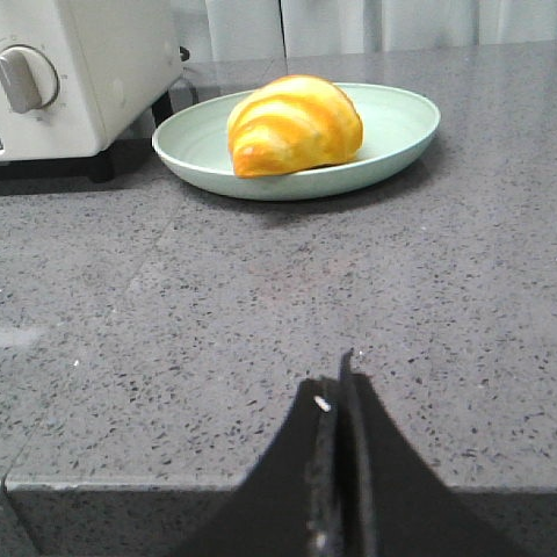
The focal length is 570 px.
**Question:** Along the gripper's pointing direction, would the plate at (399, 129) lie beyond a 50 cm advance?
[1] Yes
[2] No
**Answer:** 2

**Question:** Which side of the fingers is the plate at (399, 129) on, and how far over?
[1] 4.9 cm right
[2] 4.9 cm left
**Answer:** 1

